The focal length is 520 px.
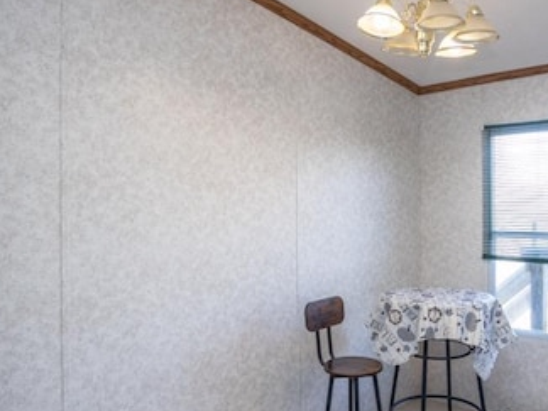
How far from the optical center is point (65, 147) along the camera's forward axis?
2376 mm

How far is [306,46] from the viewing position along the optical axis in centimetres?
330

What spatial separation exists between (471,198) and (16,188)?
285cm

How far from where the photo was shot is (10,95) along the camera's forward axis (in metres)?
2.26

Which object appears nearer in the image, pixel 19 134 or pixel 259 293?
pixel 19 134

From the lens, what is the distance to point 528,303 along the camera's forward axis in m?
3.45

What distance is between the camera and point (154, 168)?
103 inches

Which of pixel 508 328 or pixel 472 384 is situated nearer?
pixel 508 328

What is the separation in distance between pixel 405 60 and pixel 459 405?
2.61 metres

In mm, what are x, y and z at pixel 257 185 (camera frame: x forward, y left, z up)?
(3033, 68, 114)

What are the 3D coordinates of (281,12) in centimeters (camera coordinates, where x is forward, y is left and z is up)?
(314, -7, 114)

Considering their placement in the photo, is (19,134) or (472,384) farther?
(472,384)

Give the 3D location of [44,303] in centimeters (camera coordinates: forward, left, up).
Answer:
(232, 89, -39)

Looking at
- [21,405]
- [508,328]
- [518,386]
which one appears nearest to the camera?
[21,405]

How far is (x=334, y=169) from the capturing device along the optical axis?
3448mm

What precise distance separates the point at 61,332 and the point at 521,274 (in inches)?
113

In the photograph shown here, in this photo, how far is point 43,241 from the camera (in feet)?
7.61

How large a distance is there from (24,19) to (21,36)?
0.07 meters

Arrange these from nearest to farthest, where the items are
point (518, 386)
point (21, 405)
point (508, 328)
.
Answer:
point (21, 405), point (508, 328), point (518, 386)

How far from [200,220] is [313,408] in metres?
1.45

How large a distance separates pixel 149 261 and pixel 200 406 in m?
0.80

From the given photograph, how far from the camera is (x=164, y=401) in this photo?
8.66 ft

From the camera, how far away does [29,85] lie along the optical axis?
2296mm
